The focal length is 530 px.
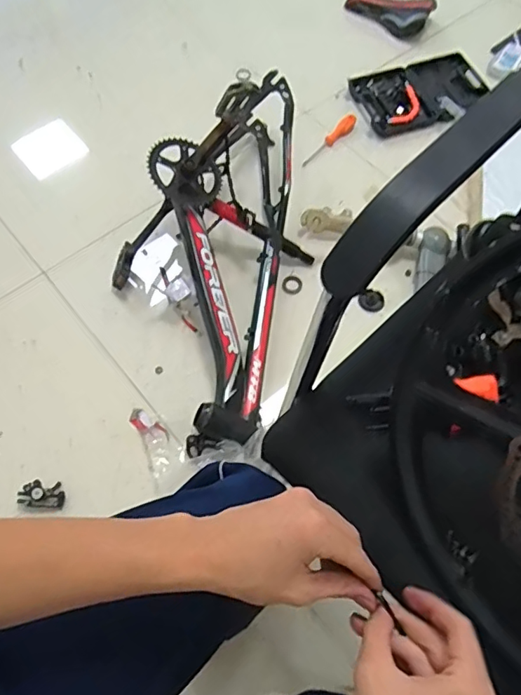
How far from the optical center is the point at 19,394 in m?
1.06

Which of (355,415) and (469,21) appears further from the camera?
(469,21)

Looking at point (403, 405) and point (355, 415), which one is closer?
point (403, 405)

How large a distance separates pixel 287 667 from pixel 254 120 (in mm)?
1233

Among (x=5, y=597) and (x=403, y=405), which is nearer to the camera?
(x=5, y=597)

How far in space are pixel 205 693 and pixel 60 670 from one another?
1.703ft

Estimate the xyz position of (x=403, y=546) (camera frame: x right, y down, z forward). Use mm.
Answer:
(149, 207, 553)

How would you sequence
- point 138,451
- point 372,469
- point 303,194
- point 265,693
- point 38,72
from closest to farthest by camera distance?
point 372,469 → point 265,693 → point 138,451 → point 303,194 → point 38,72

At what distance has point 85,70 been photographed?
1.55m

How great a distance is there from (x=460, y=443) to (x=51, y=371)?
831 mm

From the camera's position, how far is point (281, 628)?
828mm

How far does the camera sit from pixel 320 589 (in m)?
0.36

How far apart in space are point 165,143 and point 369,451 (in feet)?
2.65

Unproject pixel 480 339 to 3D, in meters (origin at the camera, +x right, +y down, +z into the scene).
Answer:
(0.250, -0.008, 0.616)

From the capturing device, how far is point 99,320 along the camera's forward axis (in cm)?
115.4

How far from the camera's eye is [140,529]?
1.155ft

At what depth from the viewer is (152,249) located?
1.24 m

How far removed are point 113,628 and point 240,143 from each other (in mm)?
1226

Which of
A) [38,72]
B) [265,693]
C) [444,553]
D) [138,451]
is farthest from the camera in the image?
[38,72]

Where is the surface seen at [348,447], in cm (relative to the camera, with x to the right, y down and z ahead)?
(9.9, 11.4, 60.3)

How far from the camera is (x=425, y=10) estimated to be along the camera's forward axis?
1596 mm

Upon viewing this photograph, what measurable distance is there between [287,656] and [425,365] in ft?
1.86

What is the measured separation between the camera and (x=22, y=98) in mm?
1577
